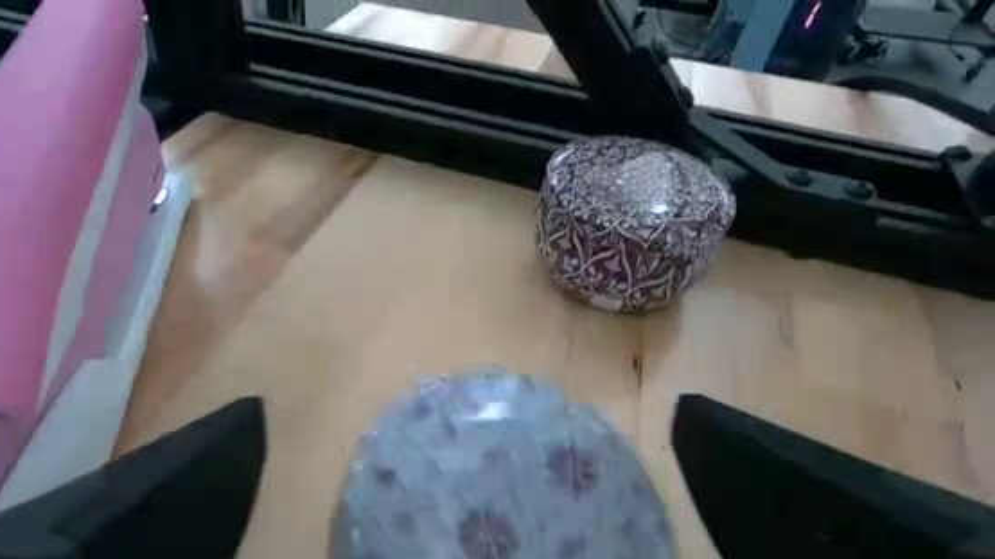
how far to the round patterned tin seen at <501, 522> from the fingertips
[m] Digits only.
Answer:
0.024
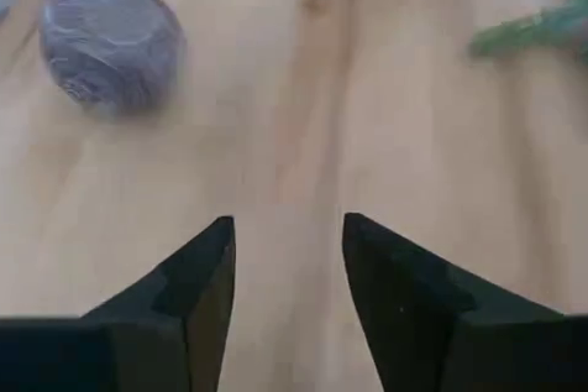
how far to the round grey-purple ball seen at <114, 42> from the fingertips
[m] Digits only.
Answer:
0.116
